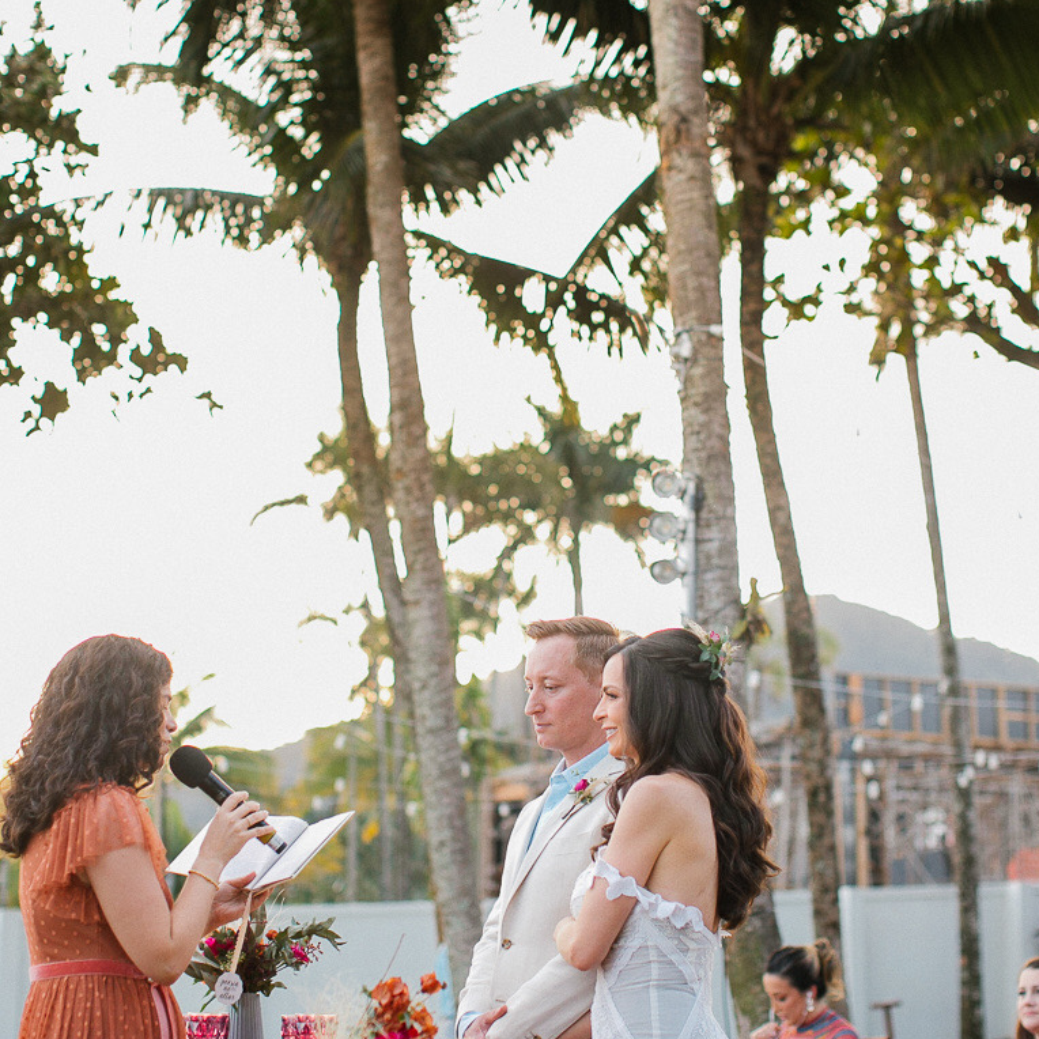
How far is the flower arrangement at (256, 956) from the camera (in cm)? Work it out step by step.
Endpoints: (209, 988), (331, 919)
Real size ≈ 30.6 cm
Size in pixels = sqrt((331 - 209)^2 + (988 - 919)^2) = 140 px
Focal length ≈ 1630 px
Distance = focal length * real size / size in pixels = 1630 * 30.6 / 140 = 356.3 cm
